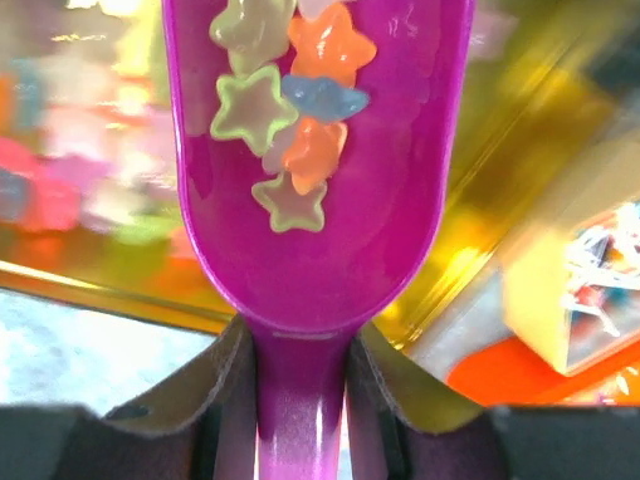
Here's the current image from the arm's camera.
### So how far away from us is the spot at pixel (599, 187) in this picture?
about 26.4 cm

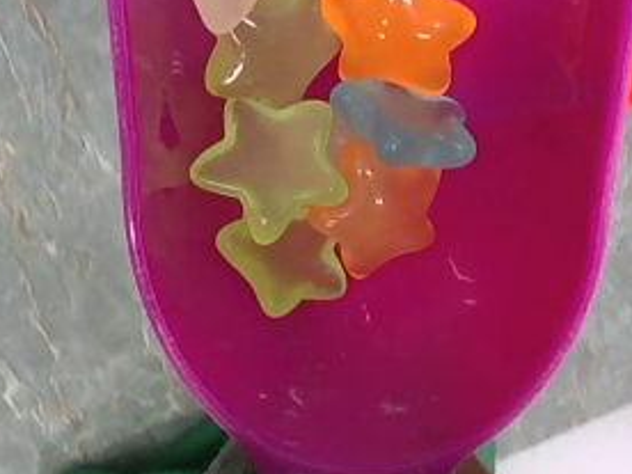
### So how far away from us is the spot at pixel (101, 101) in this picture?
about 29.3 cm

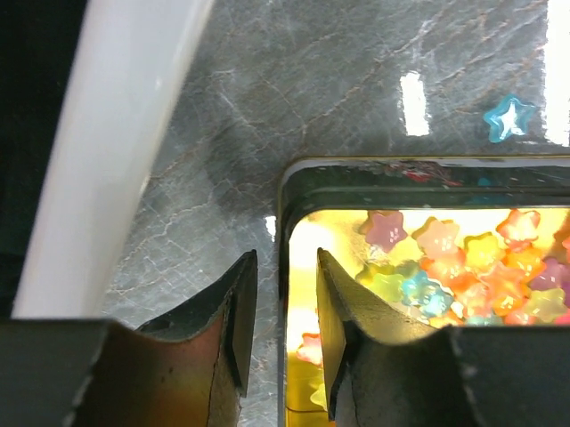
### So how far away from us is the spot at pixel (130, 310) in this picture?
about 19.2 cm

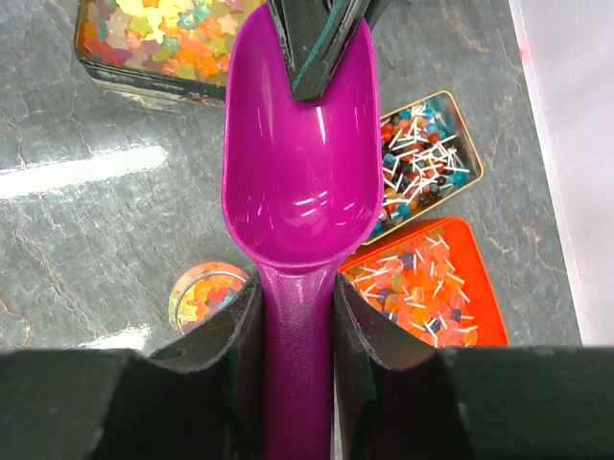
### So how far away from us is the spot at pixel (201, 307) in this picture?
about 36.0 cm

